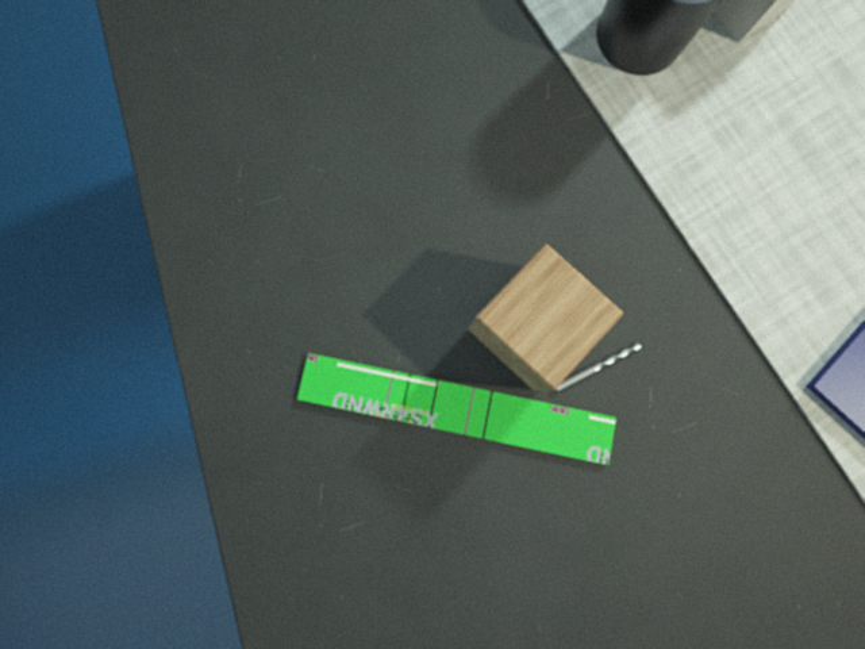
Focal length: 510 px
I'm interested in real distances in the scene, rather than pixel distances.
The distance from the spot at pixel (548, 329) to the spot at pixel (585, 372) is 5.6 centimeters.
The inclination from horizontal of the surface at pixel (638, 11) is 90 deg.
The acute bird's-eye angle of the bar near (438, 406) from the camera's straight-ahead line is 80 deg.
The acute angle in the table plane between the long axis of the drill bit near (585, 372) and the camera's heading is 61 deg.
